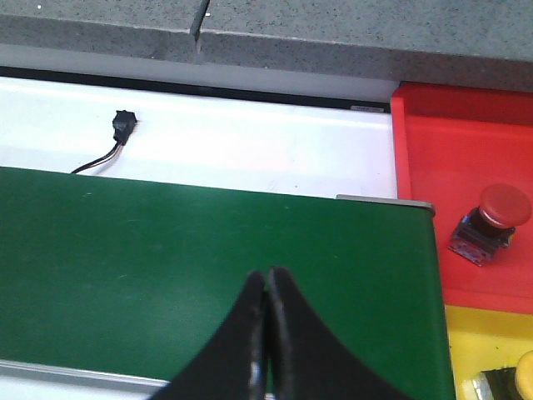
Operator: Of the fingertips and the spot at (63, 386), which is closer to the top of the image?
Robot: The fingertips are nearer the top of the image than the spot at (63, 386).
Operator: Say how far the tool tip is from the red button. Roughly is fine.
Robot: Estimated at 28 cm.
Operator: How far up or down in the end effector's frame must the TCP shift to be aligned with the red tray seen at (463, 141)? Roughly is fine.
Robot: Move the gripper 4 cm down.
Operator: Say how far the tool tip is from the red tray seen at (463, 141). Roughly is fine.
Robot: Estimated at 42 cm.
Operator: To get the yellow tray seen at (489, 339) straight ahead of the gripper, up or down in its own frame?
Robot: Shift down.
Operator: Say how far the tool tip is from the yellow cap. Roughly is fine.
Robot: Estimated at 23 cm.
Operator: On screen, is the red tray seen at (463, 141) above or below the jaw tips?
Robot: The red tray seen at (463, 141) appears above the jaw tips in the 2D image.
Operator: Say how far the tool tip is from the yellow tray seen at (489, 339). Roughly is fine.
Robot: Estimated at 30 cm.
